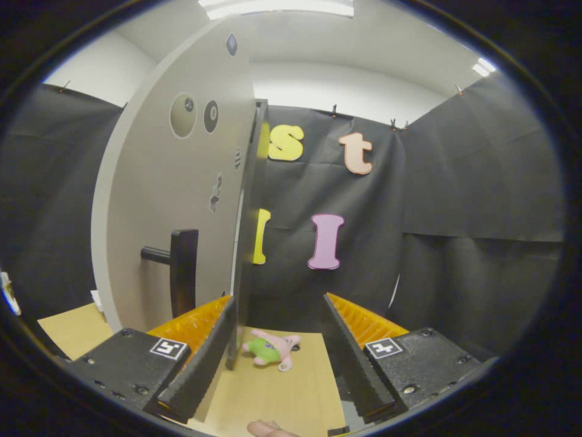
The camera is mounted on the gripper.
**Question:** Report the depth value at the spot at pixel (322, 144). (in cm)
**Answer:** Approximately 101.5 cm.

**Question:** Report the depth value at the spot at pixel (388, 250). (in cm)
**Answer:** Approximately 96.1 cm.

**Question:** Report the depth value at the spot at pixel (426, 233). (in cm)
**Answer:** Approximately 76.5 cm.

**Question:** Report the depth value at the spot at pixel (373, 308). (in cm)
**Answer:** Approximately 95.7 cm.

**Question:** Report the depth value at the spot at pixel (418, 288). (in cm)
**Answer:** Approximately 75.3 cm.

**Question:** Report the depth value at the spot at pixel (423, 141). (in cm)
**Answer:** Approximately 78.7 cm.

